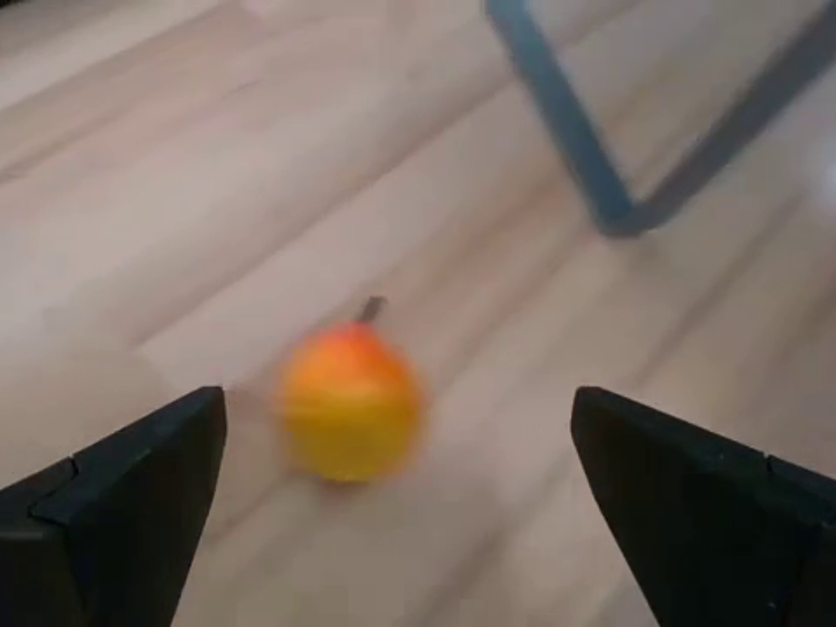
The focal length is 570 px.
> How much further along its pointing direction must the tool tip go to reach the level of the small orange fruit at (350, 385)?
Estimated 0.9 centimeters.
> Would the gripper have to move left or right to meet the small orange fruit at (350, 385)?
Left, I think.
